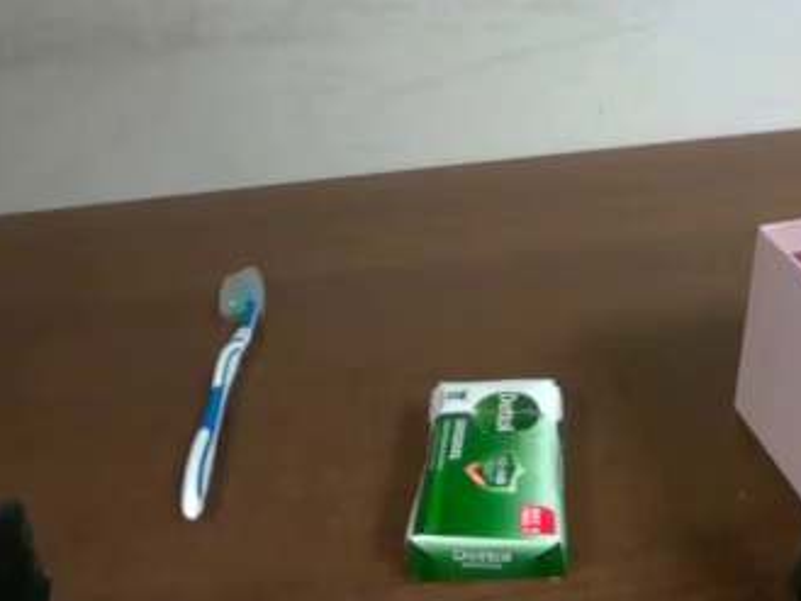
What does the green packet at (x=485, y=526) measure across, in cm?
5.2
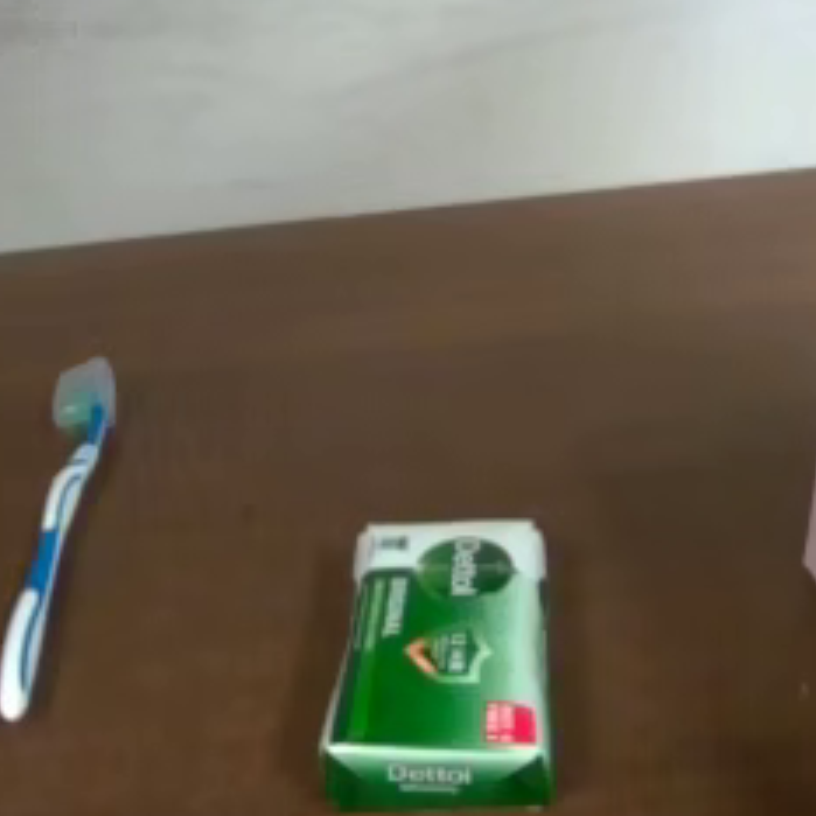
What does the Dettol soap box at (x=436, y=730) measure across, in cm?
5.2
